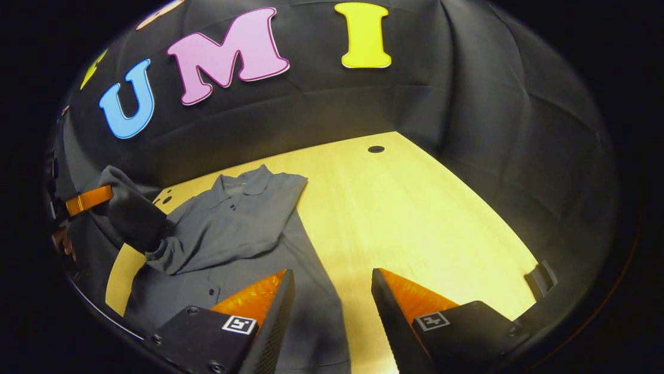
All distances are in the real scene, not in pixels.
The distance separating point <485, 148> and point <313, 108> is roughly 58.4 centimetres.
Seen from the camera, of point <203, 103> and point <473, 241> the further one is point <203, 103>.
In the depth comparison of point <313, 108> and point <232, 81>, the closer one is point <232, 81>.
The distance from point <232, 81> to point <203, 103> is 12.5 centimetres.
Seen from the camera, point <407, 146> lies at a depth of 58.7 centimetres.
